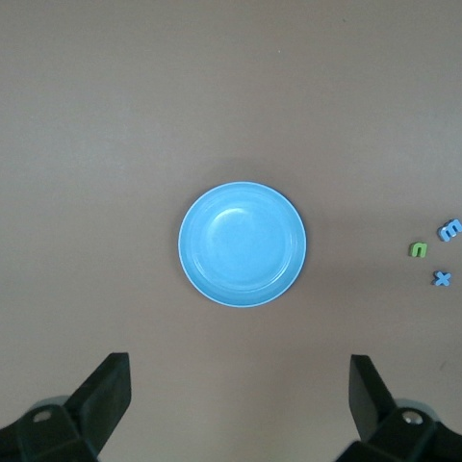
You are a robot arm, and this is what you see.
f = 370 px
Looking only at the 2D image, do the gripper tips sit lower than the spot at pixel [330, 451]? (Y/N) N.
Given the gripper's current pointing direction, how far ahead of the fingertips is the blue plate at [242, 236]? Approximately 442 mm.
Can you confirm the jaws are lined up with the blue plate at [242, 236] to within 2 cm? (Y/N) N.
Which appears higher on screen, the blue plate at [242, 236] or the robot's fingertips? The blue plate at [242, 236].
